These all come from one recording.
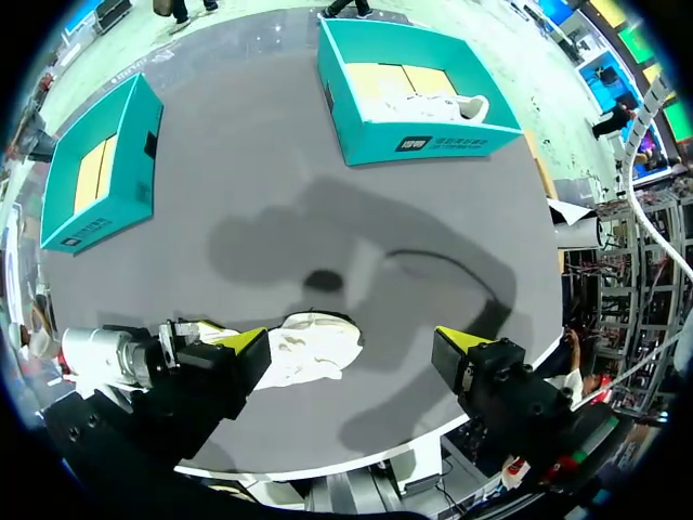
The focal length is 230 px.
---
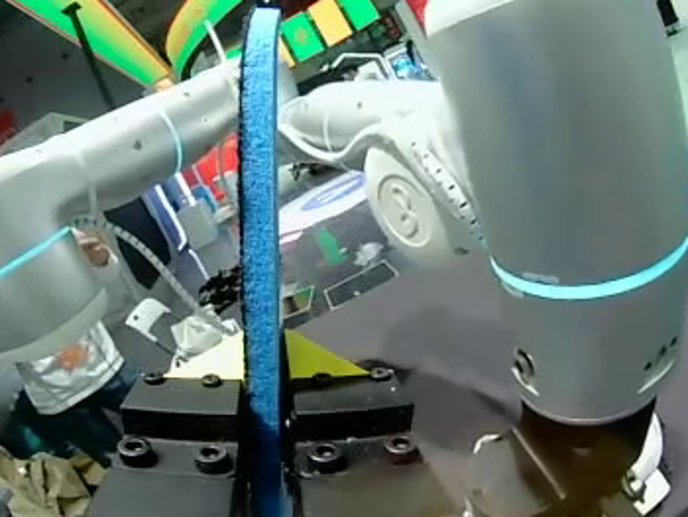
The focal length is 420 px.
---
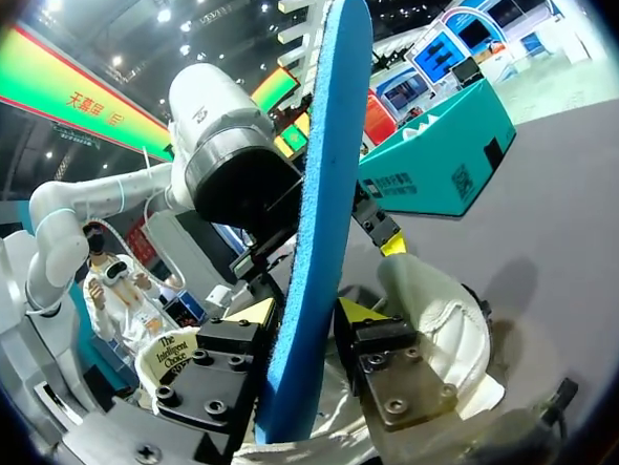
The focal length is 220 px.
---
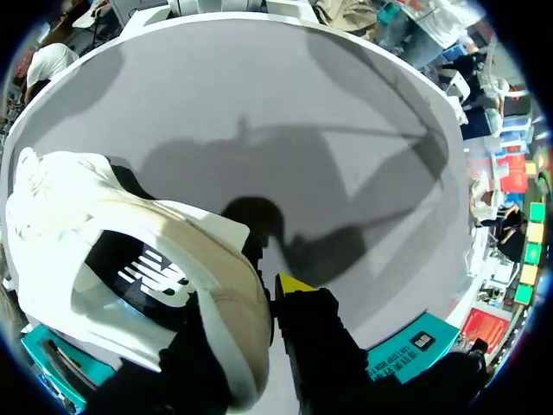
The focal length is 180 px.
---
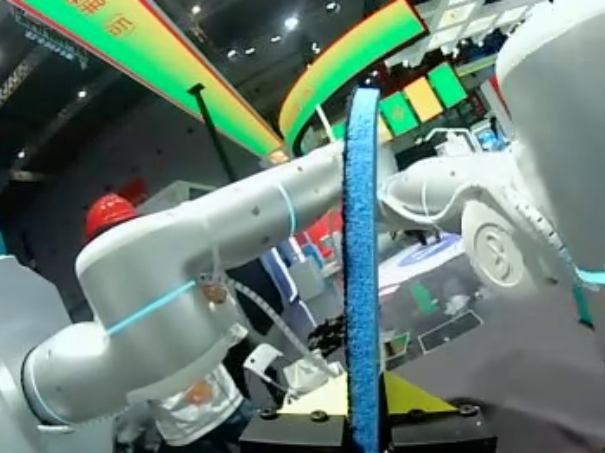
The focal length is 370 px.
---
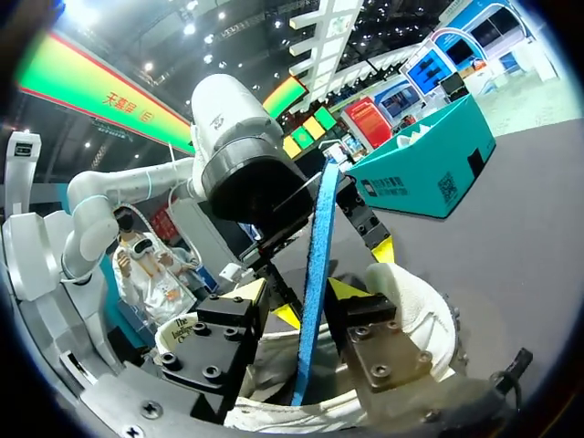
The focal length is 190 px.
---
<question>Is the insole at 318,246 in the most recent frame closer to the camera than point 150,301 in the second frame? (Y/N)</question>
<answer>Y</answer>
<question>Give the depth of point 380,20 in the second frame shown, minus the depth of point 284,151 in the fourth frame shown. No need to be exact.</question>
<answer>7.13 m</answer>
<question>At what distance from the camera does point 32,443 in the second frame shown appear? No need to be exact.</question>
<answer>1.25 m</answer>
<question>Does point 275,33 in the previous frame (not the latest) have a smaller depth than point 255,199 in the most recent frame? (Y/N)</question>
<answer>N</answer>
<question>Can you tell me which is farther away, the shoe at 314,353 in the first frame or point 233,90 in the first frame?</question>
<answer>point 233,90 in the first frame</answer>
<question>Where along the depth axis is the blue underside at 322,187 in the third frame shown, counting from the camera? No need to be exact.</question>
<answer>0.07 m</answer>
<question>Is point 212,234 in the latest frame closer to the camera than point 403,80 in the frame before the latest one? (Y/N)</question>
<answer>Y</answer>
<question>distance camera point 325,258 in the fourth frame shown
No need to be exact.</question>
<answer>0.21 m</answer>
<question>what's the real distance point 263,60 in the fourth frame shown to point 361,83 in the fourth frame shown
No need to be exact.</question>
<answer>0.16 m</answer>
